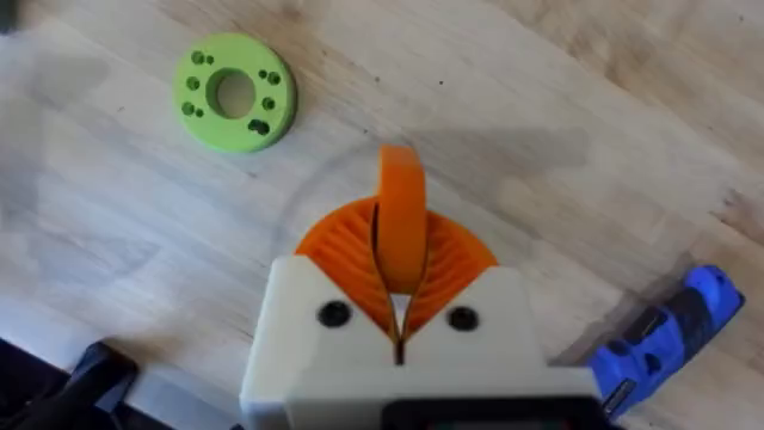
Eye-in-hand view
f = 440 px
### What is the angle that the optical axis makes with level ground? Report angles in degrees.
80 deg

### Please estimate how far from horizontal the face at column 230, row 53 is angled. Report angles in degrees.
0 deg

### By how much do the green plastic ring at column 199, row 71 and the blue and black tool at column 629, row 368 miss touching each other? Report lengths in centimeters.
29.9 centimetres

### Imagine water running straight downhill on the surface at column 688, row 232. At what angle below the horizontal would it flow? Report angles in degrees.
0 deg

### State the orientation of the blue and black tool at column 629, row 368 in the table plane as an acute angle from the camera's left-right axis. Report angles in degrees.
43 deg

